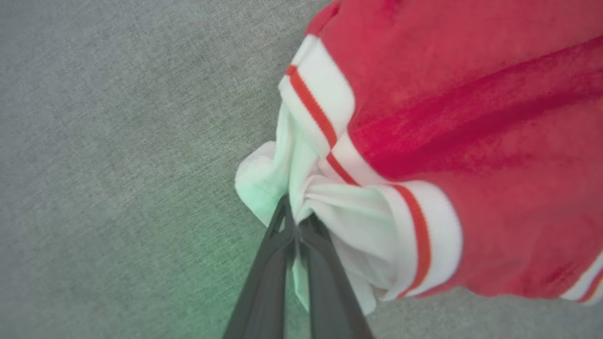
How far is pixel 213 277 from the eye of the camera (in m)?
0.117

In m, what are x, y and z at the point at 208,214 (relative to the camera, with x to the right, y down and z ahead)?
(-0.046, 0.027, 0.118)

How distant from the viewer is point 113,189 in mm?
121

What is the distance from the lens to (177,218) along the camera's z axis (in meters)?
0.119

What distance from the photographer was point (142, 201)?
4.74 inches

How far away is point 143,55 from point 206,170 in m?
0.071

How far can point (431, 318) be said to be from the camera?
0.356 feet

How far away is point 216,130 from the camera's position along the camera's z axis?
119 mm

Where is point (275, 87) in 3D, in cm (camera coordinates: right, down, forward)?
(-1.2, -3.8, 11.7)

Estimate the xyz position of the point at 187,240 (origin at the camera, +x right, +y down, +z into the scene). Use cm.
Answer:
(-5.8, 4.0, 11.8)

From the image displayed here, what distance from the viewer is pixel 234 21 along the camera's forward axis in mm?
120

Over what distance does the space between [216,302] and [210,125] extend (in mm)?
90

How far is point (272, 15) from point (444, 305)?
169 mm

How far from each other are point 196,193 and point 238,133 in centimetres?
3.8

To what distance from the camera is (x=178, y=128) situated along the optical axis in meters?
0.120

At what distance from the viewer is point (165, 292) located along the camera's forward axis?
0.386 feet

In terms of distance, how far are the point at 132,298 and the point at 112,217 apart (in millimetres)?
44

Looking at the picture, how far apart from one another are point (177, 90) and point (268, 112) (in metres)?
0.050
